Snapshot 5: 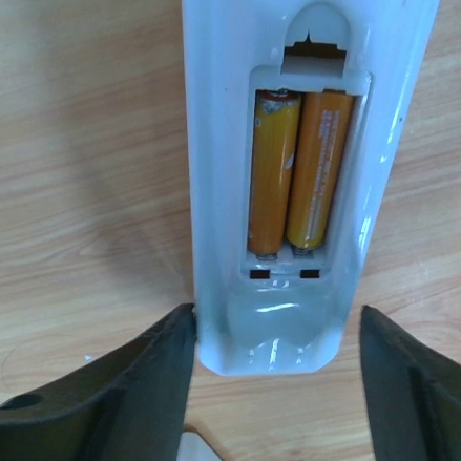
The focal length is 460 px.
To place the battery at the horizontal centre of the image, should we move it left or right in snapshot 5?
left
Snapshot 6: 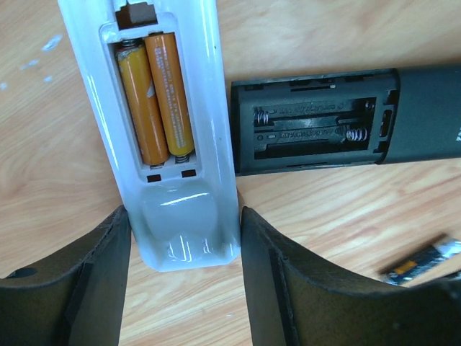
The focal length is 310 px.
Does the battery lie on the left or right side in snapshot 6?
left
